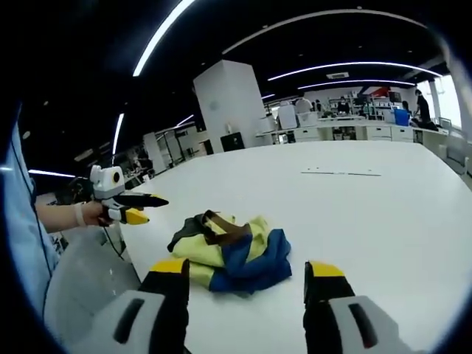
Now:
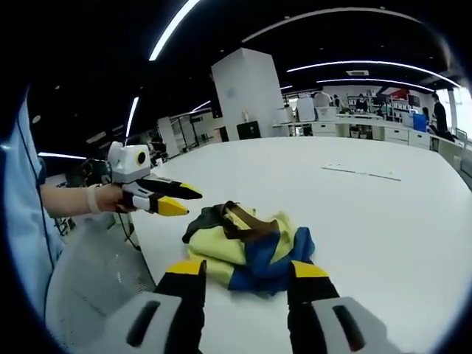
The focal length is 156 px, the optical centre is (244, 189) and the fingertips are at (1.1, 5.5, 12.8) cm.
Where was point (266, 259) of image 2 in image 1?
[239, 259]
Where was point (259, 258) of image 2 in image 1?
[234, 259]
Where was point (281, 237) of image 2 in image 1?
[254, 239]
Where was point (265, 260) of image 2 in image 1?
[238, 261]
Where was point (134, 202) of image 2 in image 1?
[110, 214]
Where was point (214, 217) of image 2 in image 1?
[196, 227]
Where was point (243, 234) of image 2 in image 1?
[219, 239]
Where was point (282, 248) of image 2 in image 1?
[257, 249]
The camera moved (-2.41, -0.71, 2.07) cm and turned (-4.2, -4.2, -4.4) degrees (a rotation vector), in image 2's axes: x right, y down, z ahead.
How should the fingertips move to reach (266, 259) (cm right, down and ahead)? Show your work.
In image 1: (239, 259)
Lens distortion: too large to triangulate
Depth: about 17.6 cm
Right of the camera: about 2.6 cm
Down from the camera: about 8.6 cm
Offset = (right, down, depth) - fingertips = (2.6, 8.6, 17.6) - (1.1, 5.5, 12.8) = (1.5, 3.1, 4.8) cm
Between the fingers? no
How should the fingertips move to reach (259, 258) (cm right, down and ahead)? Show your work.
In image 1: (234, 259)
Lens distortion: too large to triangulate
Depth: about 17.6 cm
Right of the camera: about 1.9 cm
Down from the camera: about 8.5 cm
Offset = (right, down, depth) - fingertips = (1.9, 8.5, 17.6) - (1.1, 5.5, 12.8) = (0.8, 3.0, 4.8) cm
Between the fingers? no
